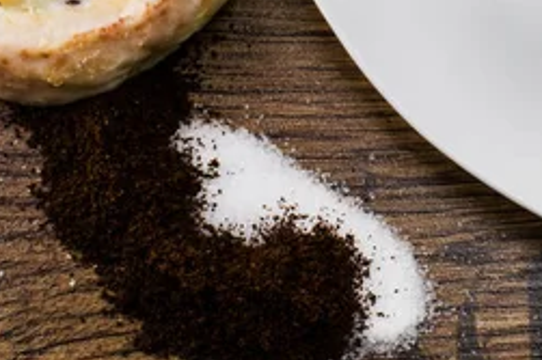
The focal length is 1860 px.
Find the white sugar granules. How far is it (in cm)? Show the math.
Position in the image: (305, 195)
Endpoints: (184, 126), (428, 315)
Size in pixels = sqrt((428 - 184)^2 + (315 - 126)^2) = 309 px
Real size: about 6.5 cm
Distance from the camera = focal length * real size / size in pixels = 1860 * 6.5 / 309 = 39.1 cm
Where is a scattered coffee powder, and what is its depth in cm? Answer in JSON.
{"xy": [188, 257], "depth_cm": 38.7}
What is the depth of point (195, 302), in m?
0.386
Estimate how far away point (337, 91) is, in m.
0.394
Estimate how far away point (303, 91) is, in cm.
39.4
